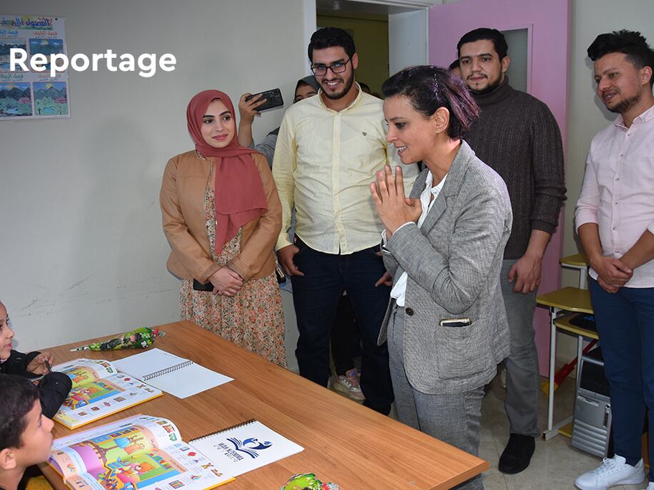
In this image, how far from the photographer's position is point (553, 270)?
143 inches

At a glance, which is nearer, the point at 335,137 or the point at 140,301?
the point at 335,137

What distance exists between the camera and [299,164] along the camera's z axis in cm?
298

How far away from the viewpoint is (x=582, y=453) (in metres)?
2.96

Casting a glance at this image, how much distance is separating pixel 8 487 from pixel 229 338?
1.38m

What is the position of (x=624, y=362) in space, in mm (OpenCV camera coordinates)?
(1155, 456, 2583)

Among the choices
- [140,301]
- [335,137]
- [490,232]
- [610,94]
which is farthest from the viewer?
[140,301]

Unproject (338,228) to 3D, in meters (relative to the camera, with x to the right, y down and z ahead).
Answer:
(0.05, -0.07, 2.89)

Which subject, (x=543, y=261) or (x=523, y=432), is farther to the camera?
(x=543, y=261)

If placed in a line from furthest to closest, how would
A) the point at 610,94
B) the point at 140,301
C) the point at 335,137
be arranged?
the point at 140,301 → the point at 335,137 → the point at 610,94

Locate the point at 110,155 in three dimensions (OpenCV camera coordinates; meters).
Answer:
(-1.06, -0.44, 3.19)

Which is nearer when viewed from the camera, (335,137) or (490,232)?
(490,232)

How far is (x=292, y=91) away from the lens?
3754 mm

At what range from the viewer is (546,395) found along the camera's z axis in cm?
357

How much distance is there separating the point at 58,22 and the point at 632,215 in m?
2.59

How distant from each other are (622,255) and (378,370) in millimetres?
1201

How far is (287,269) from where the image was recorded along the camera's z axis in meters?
3.05

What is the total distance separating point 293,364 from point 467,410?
7.51 feet

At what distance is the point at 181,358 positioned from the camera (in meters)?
2.14

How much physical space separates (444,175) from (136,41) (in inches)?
81.6

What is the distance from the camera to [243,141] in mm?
3327

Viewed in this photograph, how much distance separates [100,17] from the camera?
10.1 ft

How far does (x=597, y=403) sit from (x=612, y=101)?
1289mm
